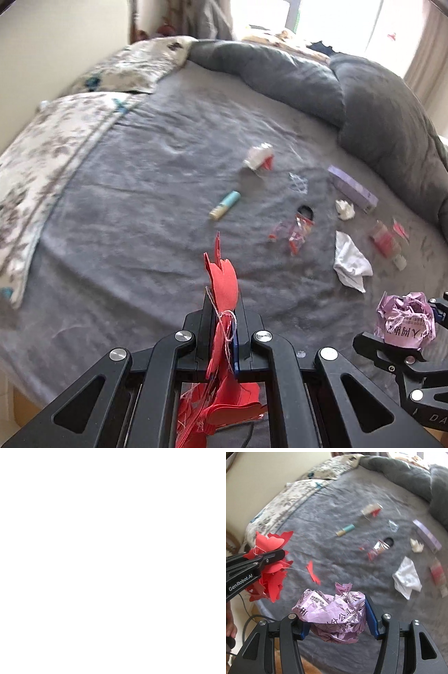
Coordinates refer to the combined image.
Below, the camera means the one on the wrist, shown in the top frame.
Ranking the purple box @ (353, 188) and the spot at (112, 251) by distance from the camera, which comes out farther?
the purple box @ (353, 188)

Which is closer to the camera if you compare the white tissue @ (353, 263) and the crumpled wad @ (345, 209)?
the white tissue

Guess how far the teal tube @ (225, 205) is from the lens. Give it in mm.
373 millimetres

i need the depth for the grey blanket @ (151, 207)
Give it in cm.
36.5 centimetres

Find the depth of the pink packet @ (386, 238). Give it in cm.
34.8 centimetres

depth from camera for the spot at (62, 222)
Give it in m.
0.325 metres

